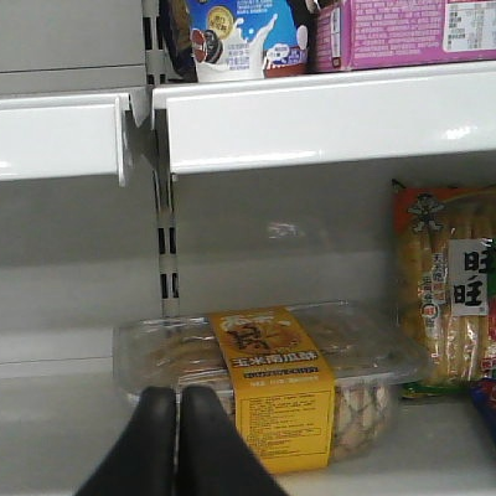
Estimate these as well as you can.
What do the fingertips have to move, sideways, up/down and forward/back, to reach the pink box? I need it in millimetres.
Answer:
right 92, up 75, forward 226
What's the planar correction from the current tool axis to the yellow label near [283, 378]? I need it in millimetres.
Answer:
right 76, down 155
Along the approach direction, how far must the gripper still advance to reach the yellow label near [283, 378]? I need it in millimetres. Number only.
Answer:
283
